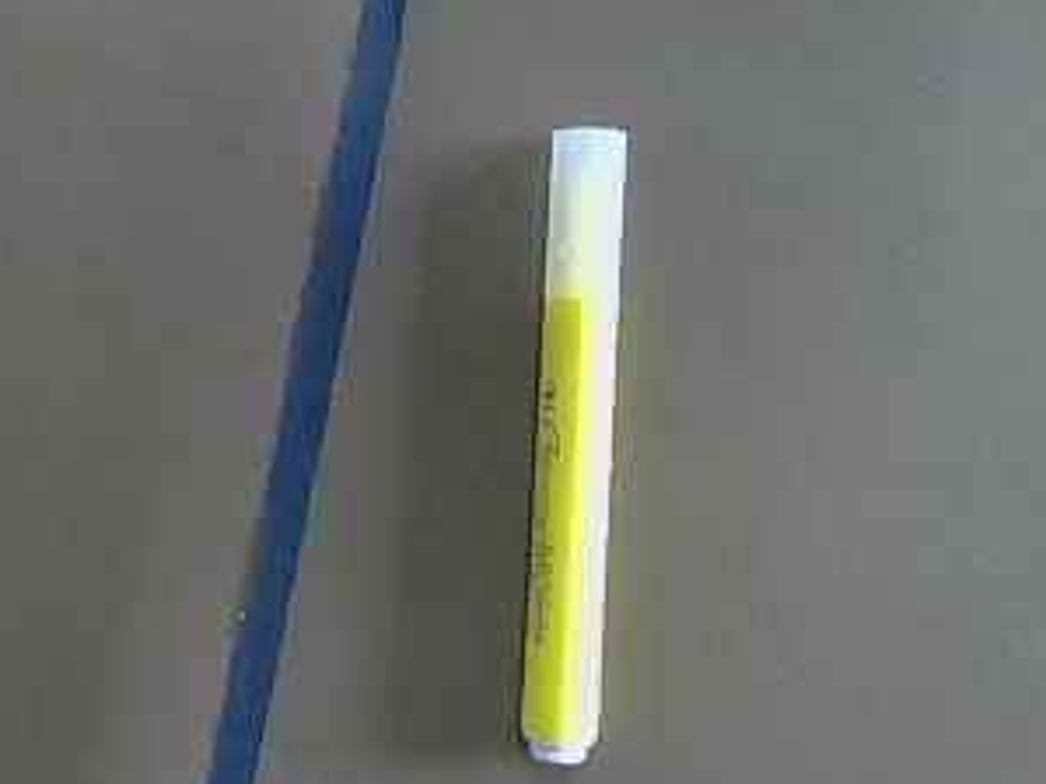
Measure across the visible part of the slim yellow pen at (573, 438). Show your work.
True size ≈ 13.4 cm
Edges: (558, 765), (589, 128)
Apparent size = √((589 − 558)² + (765 − 128)²) = 638 px
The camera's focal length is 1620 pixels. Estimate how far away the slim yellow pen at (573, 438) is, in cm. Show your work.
Depth = focal length × true size ÷ apparent size = 1620 × 13.4 ÷ 638 = 34.0 cm
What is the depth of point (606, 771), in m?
0.350
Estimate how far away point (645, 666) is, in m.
0.350
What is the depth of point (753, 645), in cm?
35.0
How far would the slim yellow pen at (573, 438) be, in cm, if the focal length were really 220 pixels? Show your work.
Depth = focal length × true size ÷ apparent size = 220 × 13.4 ÷ 638 = 4.6 cm
